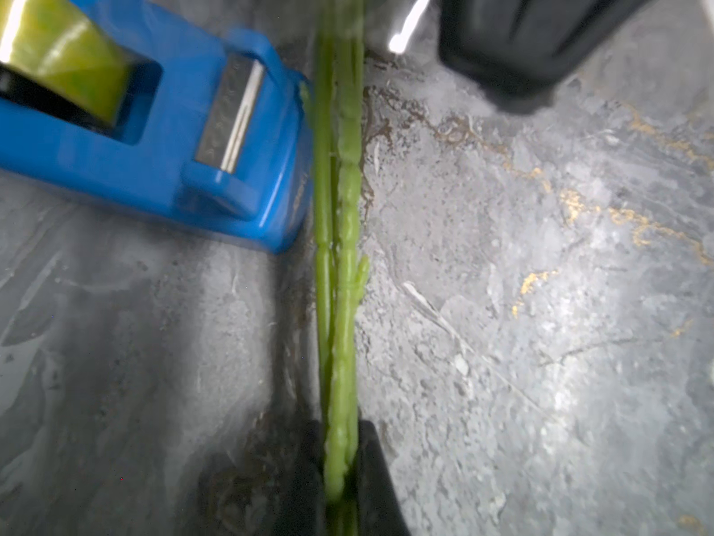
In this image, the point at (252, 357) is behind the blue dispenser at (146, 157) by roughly 2.7 cm.
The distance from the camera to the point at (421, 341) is 9.8 cm.
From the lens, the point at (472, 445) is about 9.8 cm away.
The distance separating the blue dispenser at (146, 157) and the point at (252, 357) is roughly 6.3 cm.
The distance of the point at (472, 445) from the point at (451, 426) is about 0.8 cm.
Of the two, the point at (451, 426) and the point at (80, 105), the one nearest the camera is the point at (80, 105).
